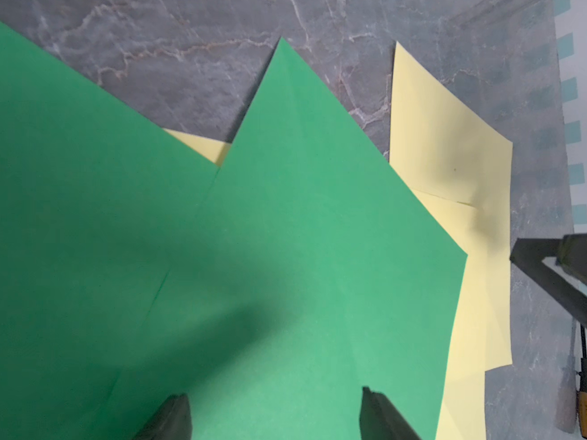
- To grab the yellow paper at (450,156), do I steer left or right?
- right
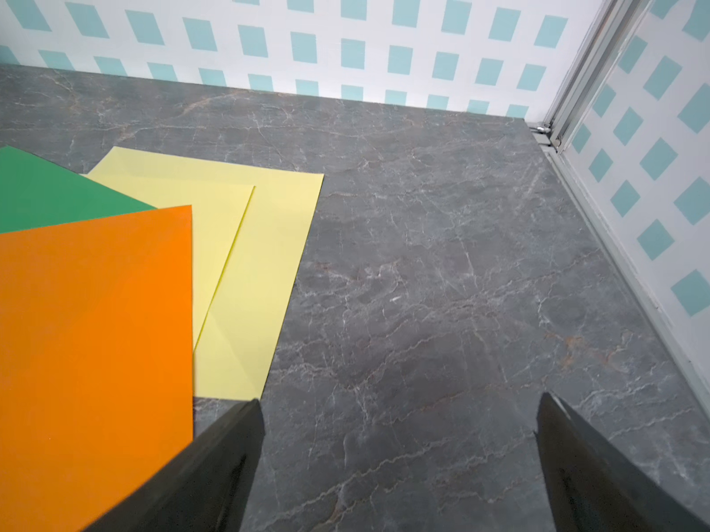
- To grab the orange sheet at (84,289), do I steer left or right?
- left
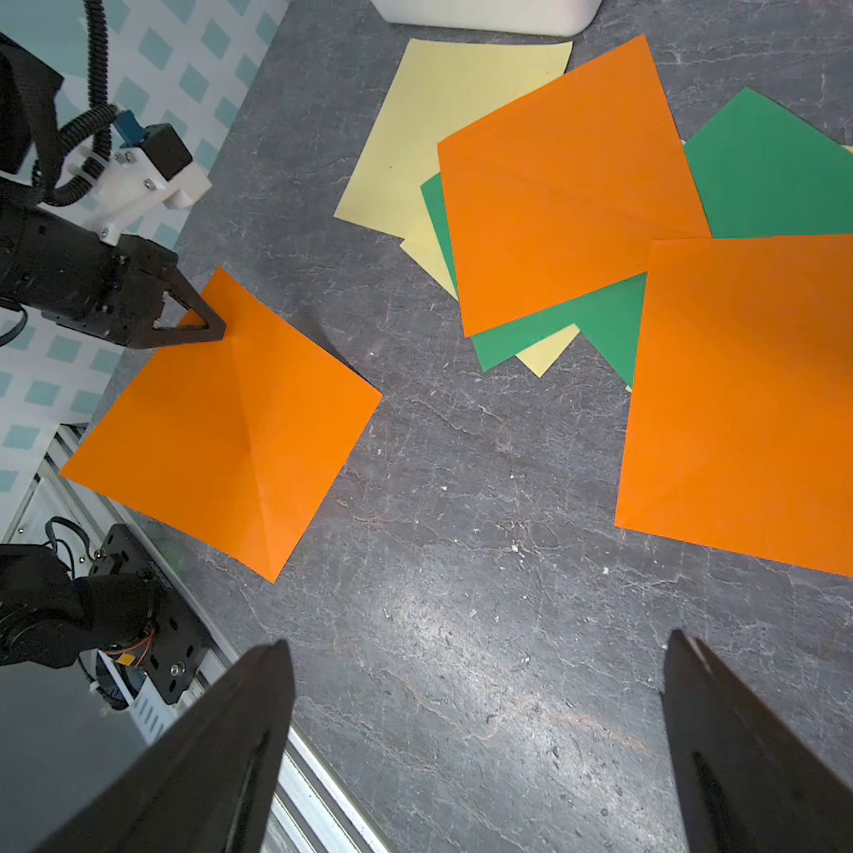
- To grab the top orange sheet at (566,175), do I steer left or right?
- right
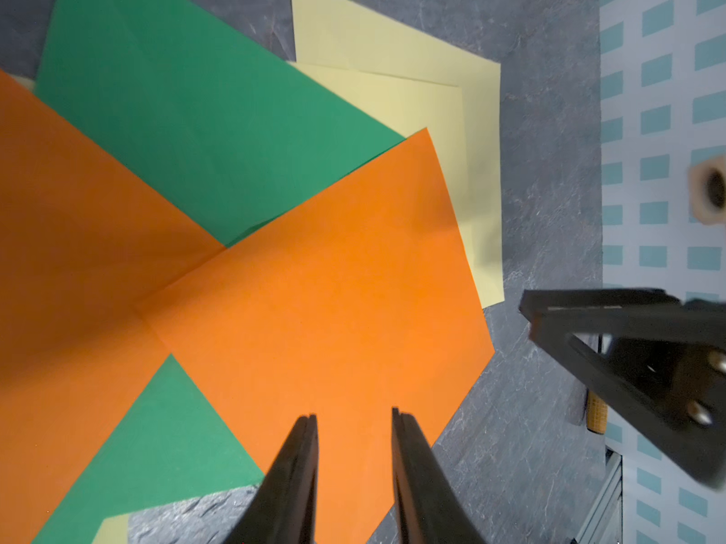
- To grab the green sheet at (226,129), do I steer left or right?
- left
